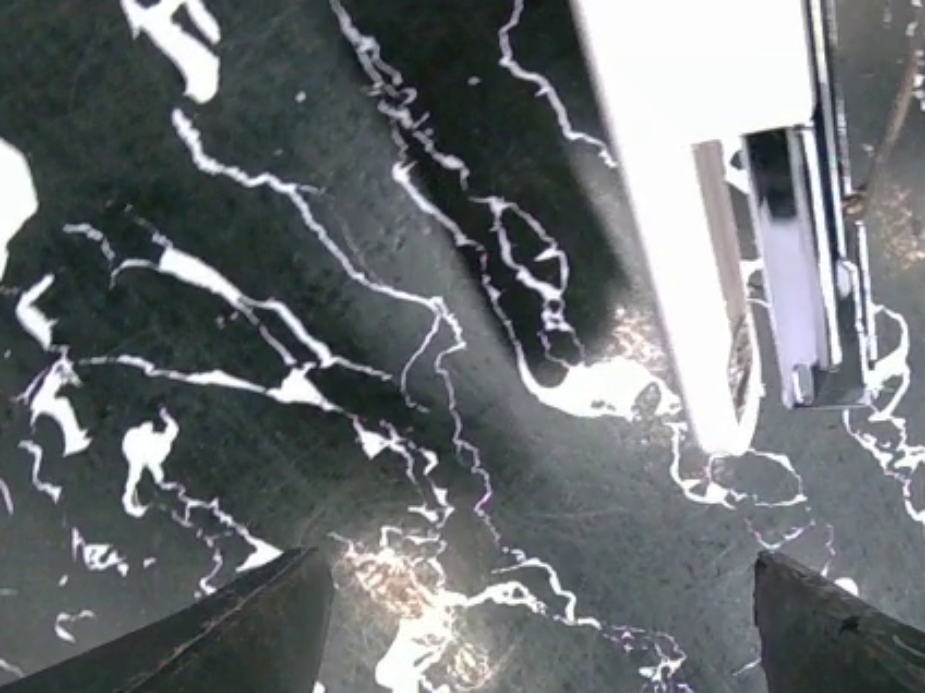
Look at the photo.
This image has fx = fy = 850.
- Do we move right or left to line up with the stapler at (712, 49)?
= right
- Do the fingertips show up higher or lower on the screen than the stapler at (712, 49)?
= lower
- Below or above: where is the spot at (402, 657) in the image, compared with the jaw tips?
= below
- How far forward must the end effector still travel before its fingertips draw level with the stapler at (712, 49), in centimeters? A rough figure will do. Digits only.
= 3
